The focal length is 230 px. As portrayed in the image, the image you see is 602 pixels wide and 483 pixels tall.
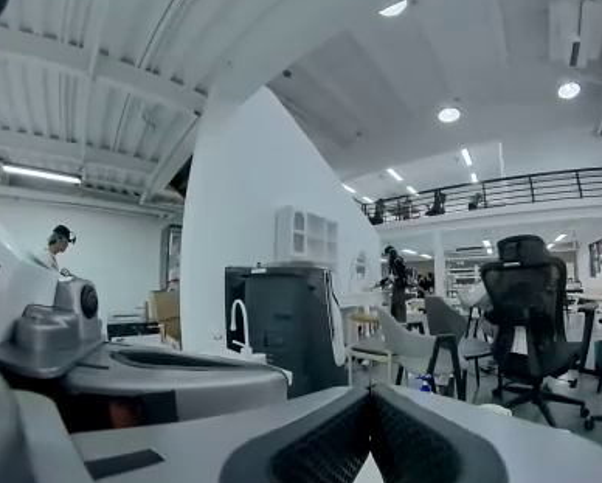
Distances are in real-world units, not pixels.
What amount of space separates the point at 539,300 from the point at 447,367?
2.029 ft

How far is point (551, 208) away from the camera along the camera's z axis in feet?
10.703

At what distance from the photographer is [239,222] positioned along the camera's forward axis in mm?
2808

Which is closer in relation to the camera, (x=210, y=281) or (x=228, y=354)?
(x=228, y=354)

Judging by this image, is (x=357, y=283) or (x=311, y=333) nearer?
(x=311, y=333)

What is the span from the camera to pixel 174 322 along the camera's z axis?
2.350m

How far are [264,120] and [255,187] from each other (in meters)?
1.071

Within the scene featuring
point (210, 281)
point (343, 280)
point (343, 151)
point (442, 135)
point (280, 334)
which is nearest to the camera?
point (280, 334)

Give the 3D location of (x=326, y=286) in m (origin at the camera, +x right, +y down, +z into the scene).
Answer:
(0.181, 0.330, 1.714)

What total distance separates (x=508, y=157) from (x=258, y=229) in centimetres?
622.7

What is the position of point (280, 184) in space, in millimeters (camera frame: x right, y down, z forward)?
(-303, -797, 3366)

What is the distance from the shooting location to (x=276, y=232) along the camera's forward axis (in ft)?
10.503

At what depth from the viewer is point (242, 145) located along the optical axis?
2.963 meters

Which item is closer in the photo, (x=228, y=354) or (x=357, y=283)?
(x=228, y=354)

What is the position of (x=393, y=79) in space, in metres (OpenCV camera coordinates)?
(1.919, -3.906, 4.798)

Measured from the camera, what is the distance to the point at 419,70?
4.334 meters

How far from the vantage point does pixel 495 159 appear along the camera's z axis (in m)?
4.788

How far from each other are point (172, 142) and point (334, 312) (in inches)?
99.48

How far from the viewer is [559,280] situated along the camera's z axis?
0.653m

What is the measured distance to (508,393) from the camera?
102.4 centimetres

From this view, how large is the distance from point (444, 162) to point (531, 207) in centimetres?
285.5

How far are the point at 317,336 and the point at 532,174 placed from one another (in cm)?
627.7

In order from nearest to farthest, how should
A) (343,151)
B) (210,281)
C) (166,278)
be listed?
(210,281), (166,278), (343,151)
